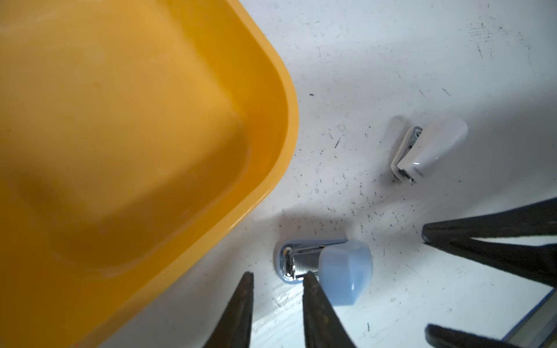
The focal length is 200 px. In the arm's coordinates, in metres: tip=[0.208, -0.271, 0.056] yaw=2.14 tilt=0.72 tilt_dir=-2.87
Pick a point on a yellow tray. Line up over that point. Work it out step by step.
Yellow tray: pixel (149, 108)
Spot straight below the gripper: (258, 261)
Offset right in the image ≈ -0.079 m
Offset up in the image ≈ 0.101 m
Image right, in the arm's axes = (cos(yaw), sin(yaw)) = (cos(2.14), sin(2.14)) = (-0.539, 0.842)
Image up, in the arm's axes = (-sin(yaw), cos(yaw)) = (-0.842, -0.539)
Move = offset right * image right + offset up * image up = -0.079 * (-0.539, 0.842) + 0.101 * (-0.842, -0.539) = (-0.042, -0.121) m
Target = tip + move = (0.208, -0.271) + (-0.042, -0.121) = (0.166, -0.392) m
Distance to move = sqrt((-0.042)^2 + (-0.121)^2) = 0.128 m
Already lined up (within 0.02 m)? 0.128 >= 0.02, so no
